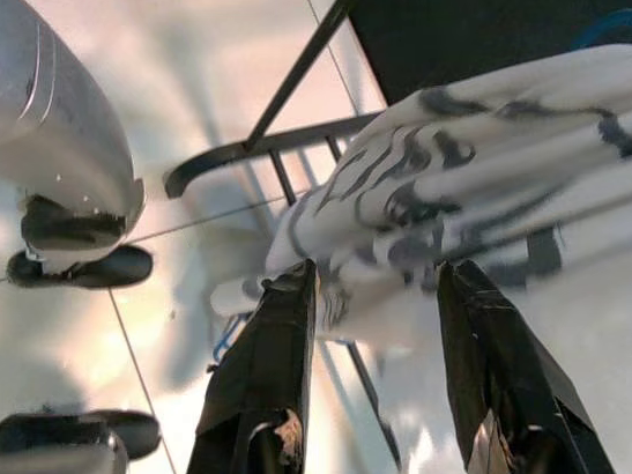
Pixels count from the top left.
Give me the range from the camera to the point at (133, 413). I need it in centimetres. 69.1 centimetres.
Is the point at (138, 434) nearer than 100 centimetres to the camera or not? Yes.
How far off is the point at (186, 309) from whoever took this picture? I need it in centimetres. 76.7 centimetres.
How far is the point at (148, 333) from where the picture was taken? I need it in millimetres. 730 millimetres.
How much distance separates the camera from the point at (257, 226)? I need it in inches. 33.1 inches.
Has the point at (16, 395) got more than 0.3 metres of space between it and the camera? Yes.
